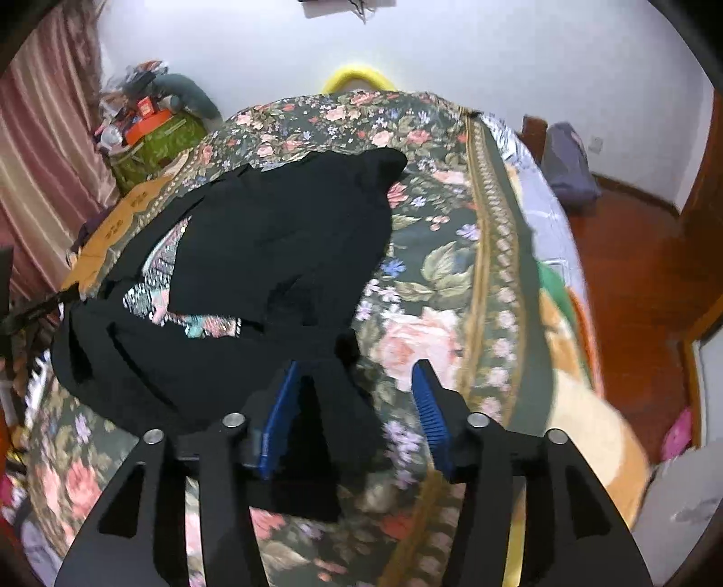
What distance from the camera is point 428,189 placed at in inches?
9.94

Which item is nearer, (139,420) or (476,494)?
(476,494)

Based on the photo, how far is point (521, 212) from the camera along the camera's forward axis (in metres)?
0.256

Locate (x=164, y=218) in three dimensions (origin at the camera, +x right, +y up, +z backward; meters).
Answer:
(-0.240, 0.104, -0.287)

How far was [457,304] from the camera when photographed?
177 mm

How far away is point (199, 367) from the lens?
0.553 ft

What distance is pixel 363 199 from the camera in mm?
231

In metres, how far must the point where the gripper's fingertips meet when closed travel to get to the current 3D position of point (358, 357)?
0.051

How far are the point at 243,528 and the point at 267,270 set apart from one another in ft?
0.595

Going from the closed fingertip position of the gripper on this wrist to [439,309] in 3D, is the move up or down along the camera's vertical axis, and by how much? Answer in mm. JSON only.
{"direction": "up", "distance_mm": 30}

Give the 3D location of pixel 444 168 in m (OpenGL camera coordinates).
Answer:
(0.134, 0.191, -0.359)

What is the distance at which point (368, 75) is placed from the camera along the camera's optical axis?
1.008 m

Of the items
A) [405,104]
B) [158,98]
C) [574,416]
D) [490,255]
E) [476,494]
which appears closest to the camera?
[476,494]

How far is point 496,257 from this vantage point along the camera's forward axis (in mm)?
188

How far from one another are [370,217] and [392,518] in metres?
0.221

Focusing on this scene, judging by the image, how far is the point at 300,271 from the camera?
19.8 cm

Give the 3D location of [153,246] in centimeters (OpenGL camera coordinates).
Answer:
(-22.5, 6.0, -25.2)

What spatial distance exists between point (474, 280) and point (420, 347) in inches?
2.43

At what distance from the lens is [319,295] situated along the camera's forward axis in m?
0.183

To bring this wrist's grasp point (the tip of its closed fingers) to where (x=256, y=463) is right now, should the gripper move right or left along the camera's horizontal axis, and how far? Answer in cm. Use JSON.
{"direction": "left", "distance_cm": 2.6}

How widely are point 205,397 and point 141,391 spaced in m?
0.055

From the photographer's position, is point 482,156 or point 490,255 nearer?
point 490,255

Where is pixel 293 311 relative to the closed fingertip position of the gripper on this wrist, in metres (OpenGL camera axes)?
(-0.040, 0.029, -0.054)

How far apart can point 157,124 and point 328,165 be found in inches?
60.90

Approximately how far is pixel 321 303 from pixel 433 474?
0.132 metres

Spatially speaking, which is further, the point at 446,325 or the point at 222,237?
the point at 222,237

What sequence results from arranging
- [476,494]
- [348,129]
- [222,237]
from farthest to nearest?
[348,129] → [222,237] → [476,494]
